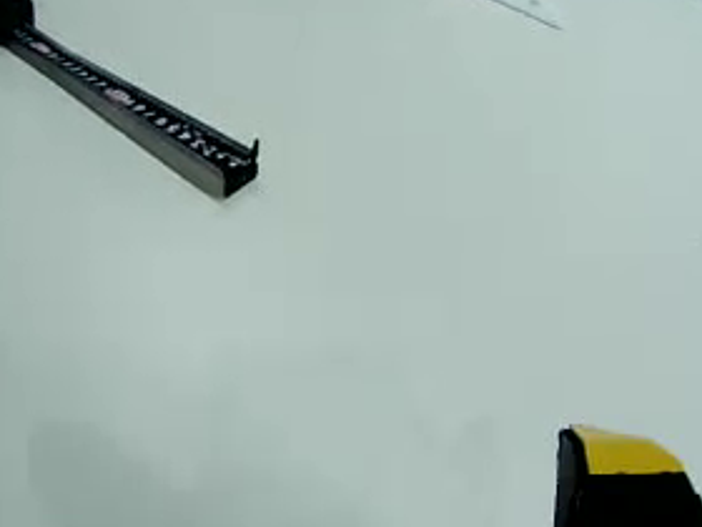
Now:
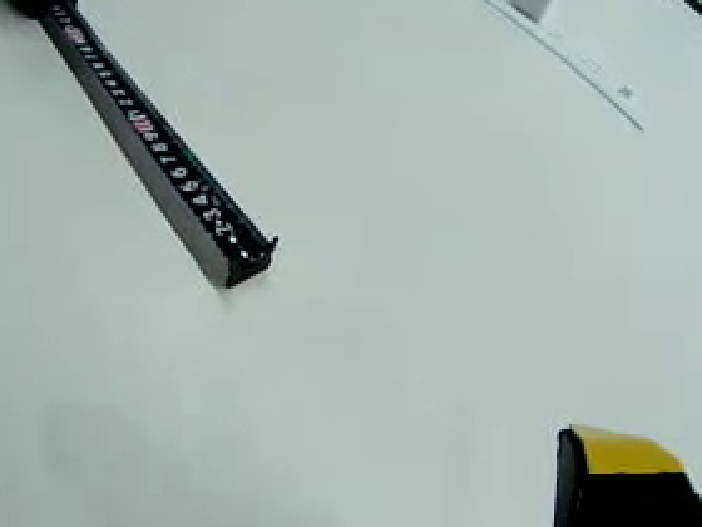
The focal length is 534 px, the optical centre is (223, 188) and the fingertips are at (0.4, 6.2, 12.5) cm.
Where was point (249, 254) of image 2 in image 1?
[237, 163]
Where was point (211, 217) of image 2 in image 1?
[198, 145]
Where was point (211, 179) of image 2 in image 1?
[189, 118]
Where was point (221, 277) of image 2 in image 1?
[219, 190]
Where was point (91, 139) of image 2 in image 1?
[74, 119]
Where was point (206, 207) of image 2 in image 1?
[191, 139]
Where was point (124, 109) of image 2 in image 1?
[99, 89]
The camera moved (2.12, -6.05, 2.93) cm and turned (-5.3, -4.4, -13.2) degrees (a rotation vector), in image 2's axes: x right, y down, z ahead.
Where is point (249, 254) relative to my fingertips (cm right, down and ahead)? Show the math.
Same point in image 1: (237, 163)
Lens distortion: small
Without the rotation = (237, 163) rotated by (5.3, 4.4, 13.2) degrees = (289, 122)
Disparity in y = 122 - 254 = -132 px
Pixels from centre = 122 - 188 = -66 px
Depth = (focal length * move down - pixels from centre * move ahead) / disparity = (534 * (-6.05) - (-66) * 2.93) / (-132) = (-3230.7 - (-193.38)) / (-132) = -3037.32 / (-132) = 23.0 cm
Right of the camera = (x - centre x) * depth / focal length = (249 - 223) * 23.0 / 534 = 1.1 cm
Down from the camera = (y - centre y) * depth / focal length = (254 - 188) * 23.0 / 534 = 2.8 cm
From the fingertips = (right, down, depth) - fingertips = (1.1, 2.8, 23.0) - (0.4, 6.2, 12.5) = (0.7, -3.4, 10.5) cm
Between the fingers? no
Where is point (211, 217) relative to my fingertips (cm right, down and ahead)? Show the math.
Same point in image 1: (198, 145)
Lens distortion: small
Without the rotation = (198, 145) rotated by (5.3, 4.4, 13.2) degrees = (255, 95)
Disparity in y = 95 - 217 = -122 px
Pixels from centre = 95 - 188 = -93 px
Depth = (focal length * move down - pixels from centre * move ahead) / disparity = (534 * (-6.05) - (-93) * 2.93) / (-122) = (-3230.7 - (-272.49)) / (-122) = -2958.21 / (-122) = 24.2 cm
Right of the camera = (x - centre x) * depth / focal length = (211 - 223) * 24.2 / 534 = -0.5 cm
Down from the camera = (y - centre y) * depth / focal length = (217 - 188) * 24.2 / 534 = 1.3 cm
From the fingertips = (right, down, depth) - fingertips = (-0.5, 1.3, 24.2) - (0.4, 6.2, 12.5) = (-0.9, -4.9, 11.7) cm
Between the fingers? no
